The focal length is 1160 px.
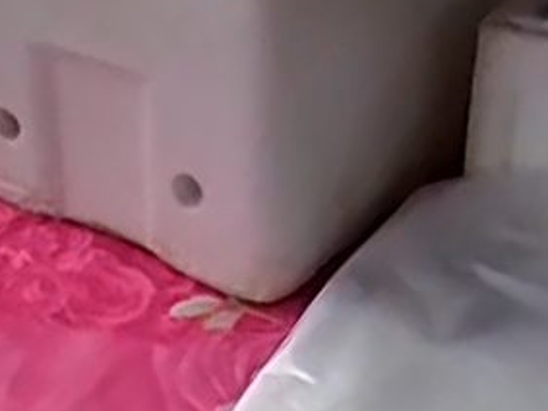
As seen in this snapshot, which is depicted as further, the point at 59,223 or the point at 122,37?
the point at 59,223

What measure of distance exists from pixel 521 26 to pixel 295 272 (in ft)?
0.69

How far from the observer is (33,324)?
0.71 metres

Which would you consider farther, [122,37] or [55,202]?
[55,202]

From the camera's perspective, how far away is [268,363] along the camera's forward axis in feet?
2.17

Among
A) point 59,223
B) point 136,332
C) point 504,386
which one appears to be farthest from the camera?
point 59,223

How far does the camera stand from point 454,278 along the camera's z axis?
719 mm

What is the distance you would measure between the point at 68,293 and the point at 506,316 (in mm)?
273

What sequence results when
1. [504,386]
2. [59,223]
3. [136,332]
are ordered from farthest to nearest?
[59,223] → [136,332] → [504,386]

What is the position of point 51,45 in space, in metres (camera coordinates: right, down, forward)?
(-0.143, -0.103, 0.742)

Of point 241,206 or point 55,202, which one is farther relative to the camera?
point 55,202

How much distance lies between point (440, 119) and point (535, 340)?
16.8cm

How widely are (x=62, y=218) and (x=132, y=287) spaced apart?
0.305 feet

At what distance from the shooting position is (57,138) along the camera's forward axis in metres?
0.79

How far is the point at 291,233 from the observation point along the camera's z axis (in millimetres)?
722

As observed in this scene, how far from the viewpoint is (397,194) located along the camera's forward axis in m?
0.77

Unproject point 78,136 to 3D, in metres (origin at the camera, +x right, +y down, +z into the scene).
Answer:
(-0.129, -0.045, 0.764)

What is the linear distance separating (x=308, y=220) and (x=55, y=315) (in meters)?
0.17

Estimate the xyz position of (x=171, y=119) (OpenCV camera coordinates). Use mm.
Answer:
(-62, -52, 699)

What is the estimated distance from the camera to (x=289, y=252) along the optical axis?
723 mm

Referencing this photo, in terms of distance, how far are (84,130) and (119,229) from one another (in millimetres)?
71

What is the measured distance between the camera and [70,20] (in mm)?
706

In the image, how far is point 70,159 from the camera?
78.1cm
